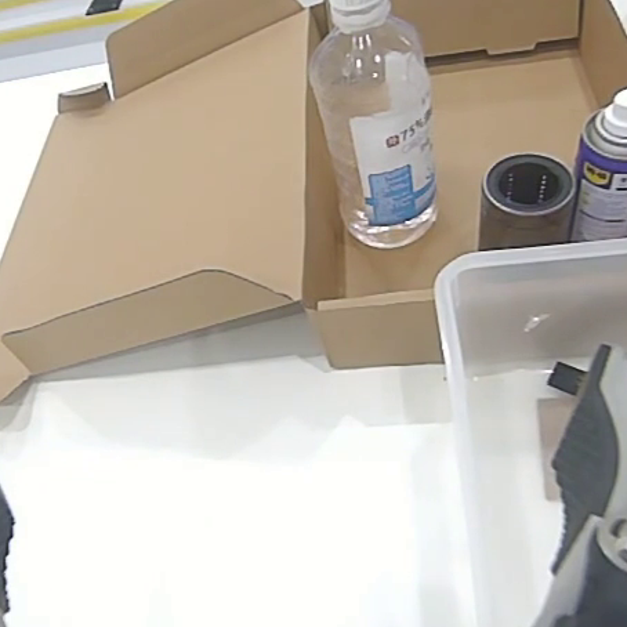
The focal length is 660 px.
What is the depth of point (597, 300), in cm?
33.7
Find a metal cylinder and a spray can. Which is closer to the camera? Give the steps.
Metal cylinder: pixel (525, 200), depth ≈ 40.1 cm
Spray can: pixel (623, 145), depth ≈ 34.2 cm
Comparison: 34.2 < 40.1
Closer to the camera: spray can
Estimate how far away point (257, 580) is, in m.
0.350
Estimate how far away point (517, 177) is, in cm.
39.3
